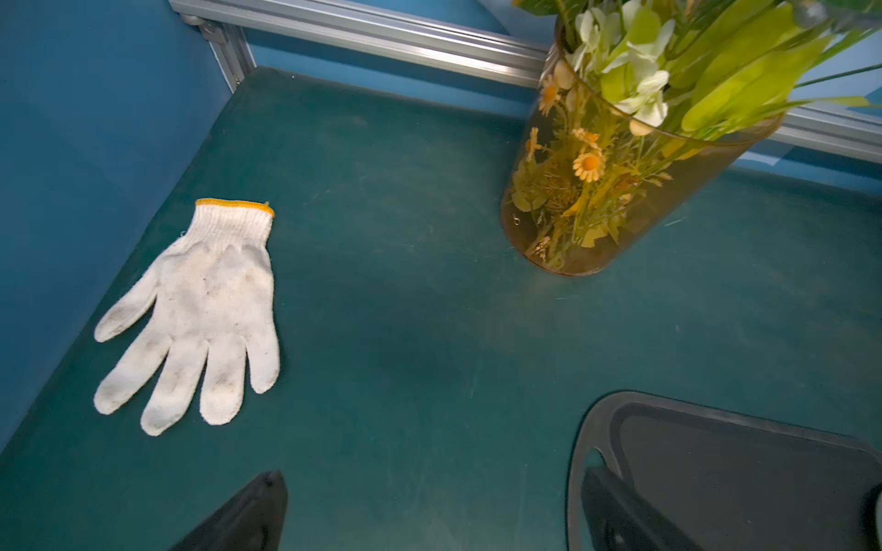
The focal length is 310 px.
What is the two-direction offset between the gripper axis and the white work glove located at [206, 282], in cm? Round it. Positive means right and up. [-21, -3]
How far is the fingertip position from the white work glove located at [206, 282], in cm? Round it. 29
